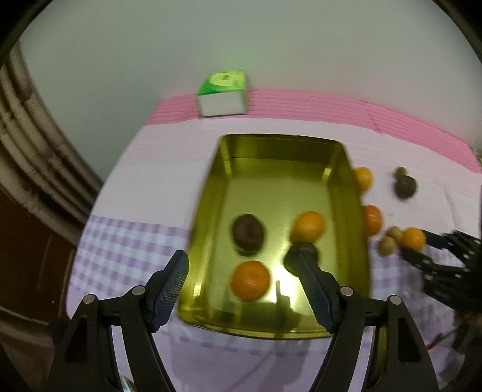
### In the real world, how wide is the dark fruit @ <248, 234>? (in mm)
That'd be about 38 mm.

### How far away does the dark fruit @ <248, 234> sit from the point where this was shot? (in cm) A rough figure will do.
The camera is 19 cm from the dark fruit @ <248, 234>.

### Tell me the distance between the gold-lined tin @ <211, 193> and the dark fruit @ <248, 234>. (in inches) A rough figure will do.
It's about 3 in.

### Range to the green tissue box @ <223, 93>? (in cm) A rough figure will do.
Depth: 31 cm.

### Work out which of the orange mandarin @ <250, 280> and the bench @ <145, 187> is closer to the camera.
The orange mandarin is nearer the lens.

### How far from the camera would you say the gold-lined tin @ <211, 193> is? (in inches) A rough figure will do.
Around 9 in.

